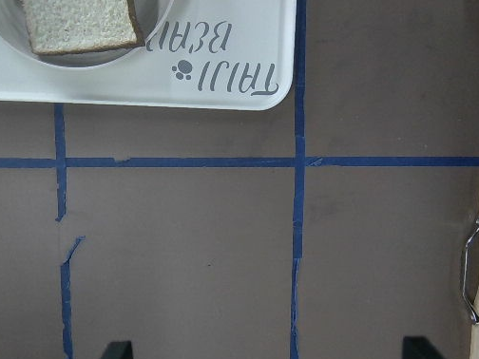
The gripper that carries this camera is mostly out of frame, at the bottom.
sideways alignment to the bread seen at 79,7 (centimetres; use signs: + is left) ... 15
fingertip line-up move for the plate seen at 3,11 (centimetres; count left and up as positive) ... 24, 20
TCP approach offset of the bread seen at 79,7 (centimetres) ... 26
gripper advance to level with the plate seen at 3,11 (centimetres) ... 30
